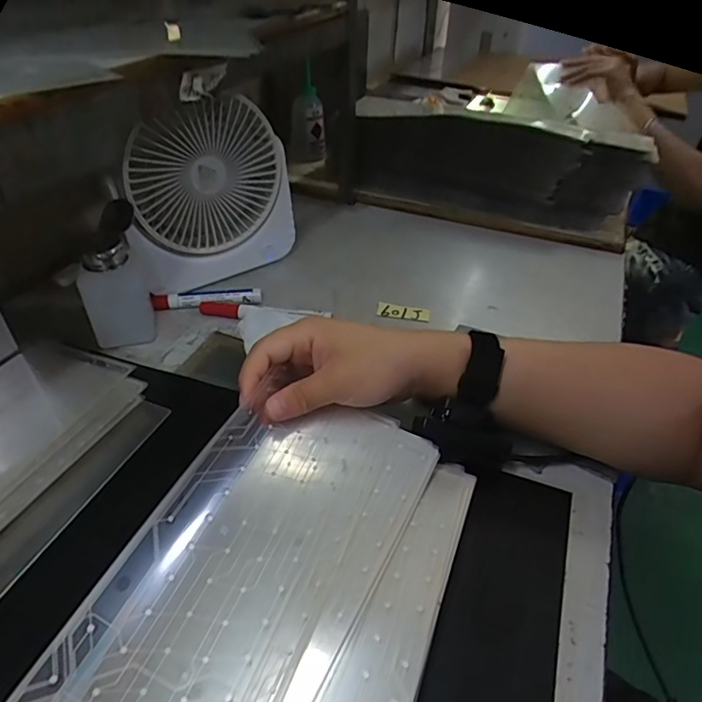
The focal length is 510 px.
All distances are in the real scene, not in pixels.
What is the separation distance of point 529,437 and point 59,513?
35.2 cm

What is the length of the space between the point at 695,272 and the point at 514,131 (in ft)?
2.19

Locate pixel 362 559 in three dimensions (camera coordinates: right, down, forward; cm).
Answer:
(0.7, 12.7, 30.9)

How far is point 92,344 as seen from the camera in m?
0.51

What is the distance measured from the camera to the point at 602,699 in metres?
0.28

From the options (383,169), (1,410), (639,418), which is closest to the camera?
(639,418)

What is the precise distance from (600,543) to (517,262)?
394mm

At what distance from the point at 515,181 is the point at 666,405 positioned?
0.48m

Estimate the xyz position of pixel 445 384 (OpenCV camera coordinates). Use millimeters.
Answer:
(69, 25, 372)

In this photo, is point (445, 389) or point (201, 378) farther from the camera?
point (201, 378)

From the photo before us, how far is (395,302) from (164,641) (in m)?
0.40

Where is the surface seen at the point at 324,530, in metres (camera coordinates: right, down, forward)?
(-0.017, 0.113, 0.320)

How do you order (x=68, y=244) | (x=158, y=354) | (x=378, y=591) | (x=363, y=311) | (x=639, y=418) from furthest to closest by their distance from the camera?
(x=68, y=244) > (x=363, y=311) > (x=158, y=354) > (x=639, y=418) > (x=378, y=591)

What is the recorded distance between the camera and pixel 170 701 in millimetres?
243

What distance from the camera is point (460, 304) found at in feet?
1.89

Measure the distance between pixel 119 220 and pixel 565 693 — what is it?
1.614 feet

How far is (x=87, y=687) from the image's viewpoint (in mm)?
232

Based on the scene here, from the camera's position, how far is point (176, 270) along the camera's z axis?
0.55 m

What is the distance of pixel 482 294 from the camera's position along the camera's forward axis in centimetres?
61.1

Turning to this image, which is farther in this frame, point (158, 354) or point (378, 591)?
point (158, 354)

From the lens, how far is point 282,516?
0.32 metres

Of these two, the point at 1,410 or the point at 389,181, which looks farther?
the point at 389,181

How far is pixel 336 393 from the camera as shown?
0.36 m
